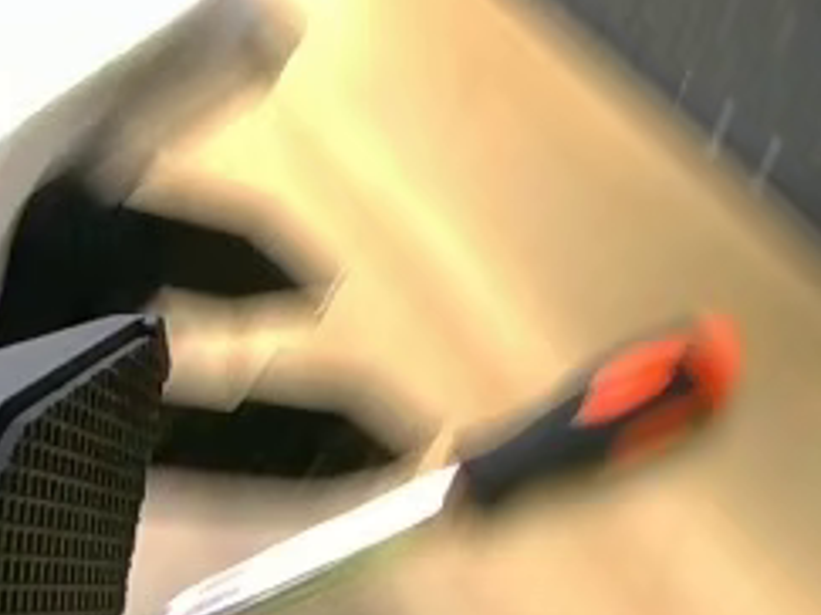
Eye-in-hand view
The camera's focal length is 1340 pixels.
- the red-and-black handle located at <667, 383> grip opening: 25 millimetres.
